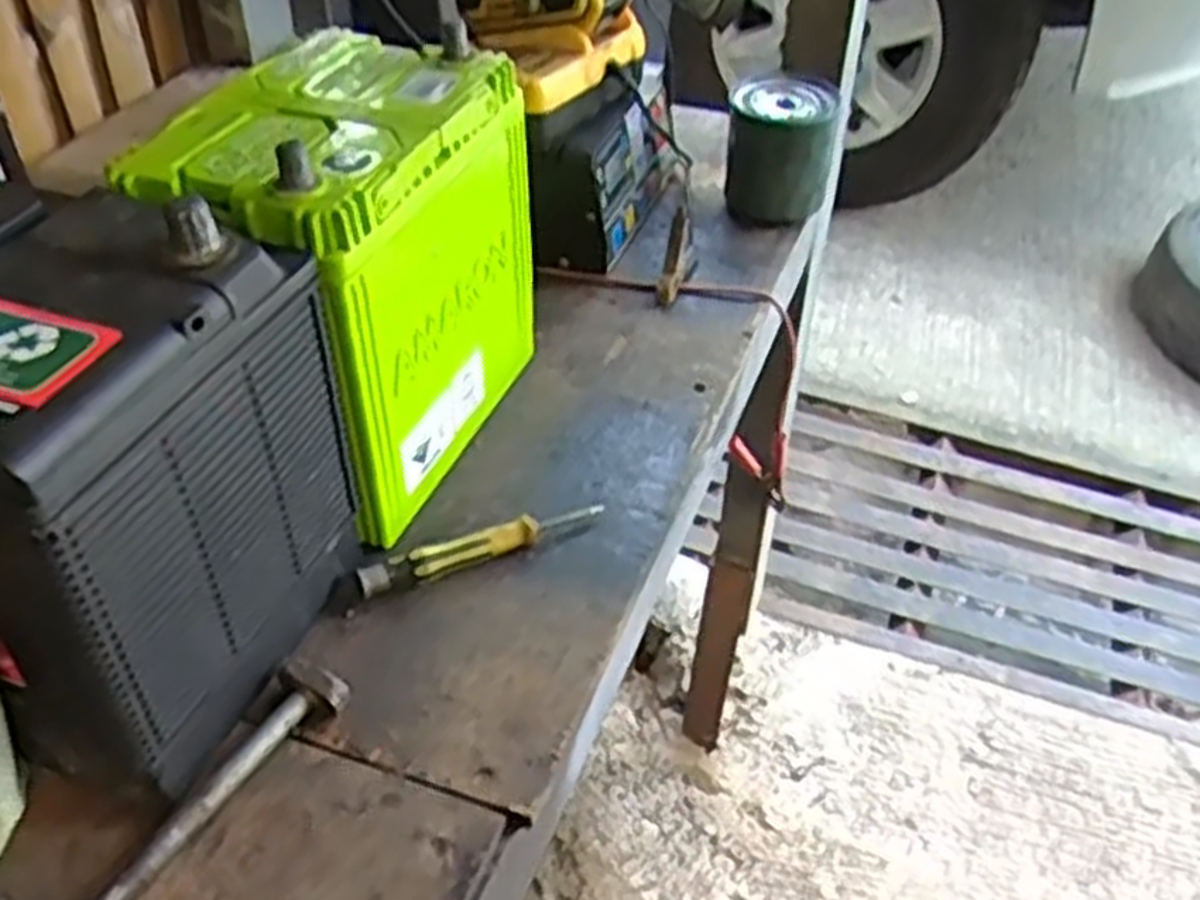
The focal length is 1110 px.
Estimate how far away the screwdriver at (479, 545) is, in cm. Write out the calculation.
Opposite edges: (358, 584), (603, 508)
Actual size across the view ≈ 13.6 cm
Apparent size = √((603 − 358)² + (584 − 508)²) = 257 px
Depth = focal length × actual size ÷ apparent size = 1110 × 13.6 ÷ 257 = 58.7 cm
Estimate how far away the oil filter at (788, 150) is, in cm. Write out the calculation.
Opposite edges: (780, 72), (780, 226)
Actual size across the view ≈ 11.9 cm
Apparent size = 226 − 72 = 154 px
Depth = focal length × actual size ÷ apparent size = 1110 × 11.9 ÷ 154 = 85.8 cm
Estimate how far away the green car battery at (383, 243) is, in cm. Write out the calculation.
Opposite edges: (128, 150), (404, 534)
Actual size across the view ≈ 25.8 cm
Apparent size = √((404 − 128)² + (534 − 150)²) = 473 px
Depth = focal length × actual size ÷ apparent size = 1110 × 25.8 ÷ 473 = 60.5 cm
